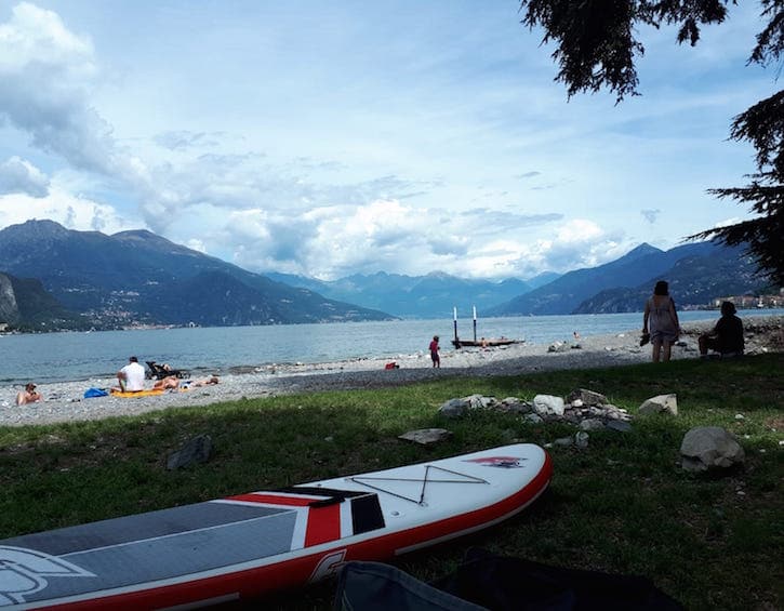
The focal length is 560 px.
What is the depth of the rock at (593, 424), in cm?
803.9
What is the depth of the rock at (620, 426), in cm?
783.0
